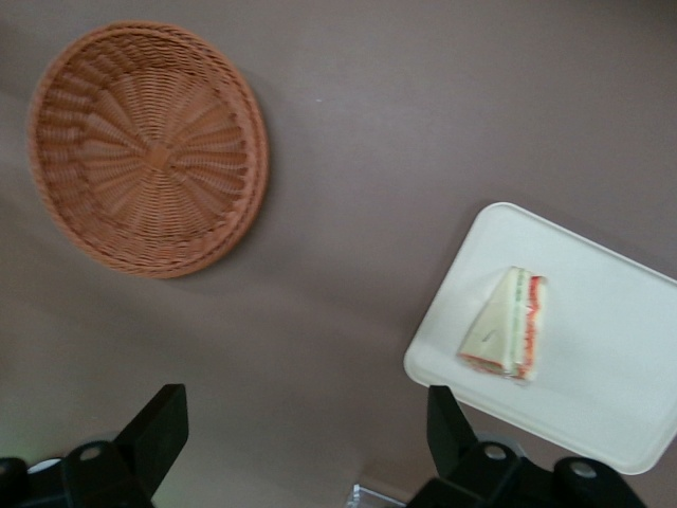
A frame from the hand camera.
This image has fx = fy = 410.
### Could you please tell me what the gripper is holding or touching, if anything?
Nothing

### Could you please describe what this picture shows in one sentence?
A round woven basket and a white tray with a wrapped sandwich wedge on it sit on a grey-brown surface, with black gripper parts visible along the bottom edge.

### the depth at the sandwich located at 506,326? Roughly is fine.
approx. 54 cm

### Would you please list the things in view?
Woven basket, white tray, sandwich wedge, black gripper fingers, clear plastic object

### Judging from the image, how far is the point at 108,457 from the cream tray located at 623,393? Roughly is fine.
approx. 64 cm

